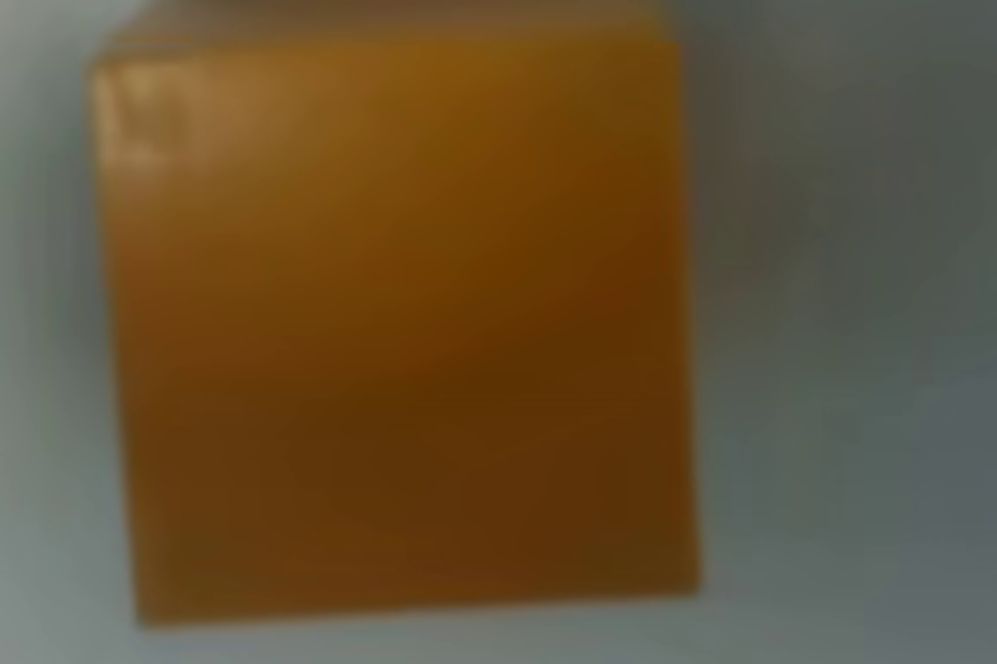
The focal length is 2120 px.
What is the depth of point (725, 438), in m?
0.179
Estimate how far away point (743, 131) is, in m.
0.174
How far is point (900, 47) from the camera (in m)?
0.172
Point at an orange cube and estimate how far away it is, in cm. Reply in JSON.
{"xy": [400, 295], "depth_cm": 14.2}
